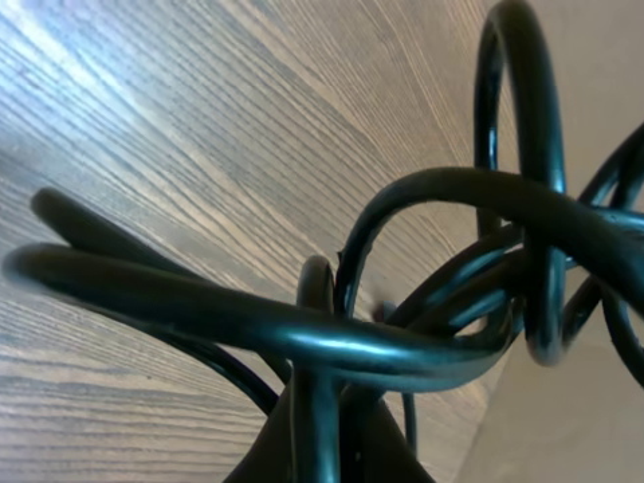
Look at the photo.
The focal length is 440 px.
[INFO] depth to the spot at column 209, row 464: 15.3 in
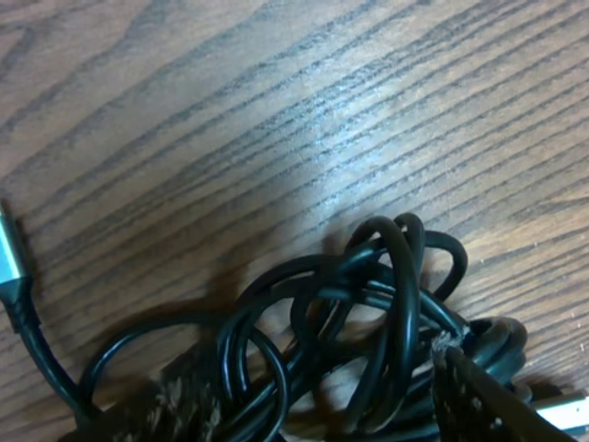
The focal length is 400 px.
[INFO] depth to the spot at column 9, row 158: 5.5 in
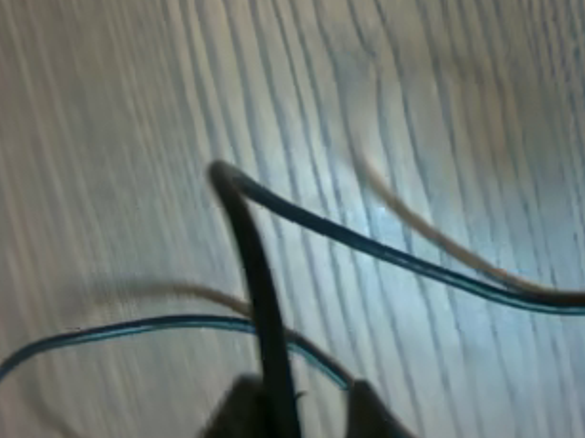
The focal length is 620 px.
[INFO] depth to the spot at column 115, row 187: 9.1 in
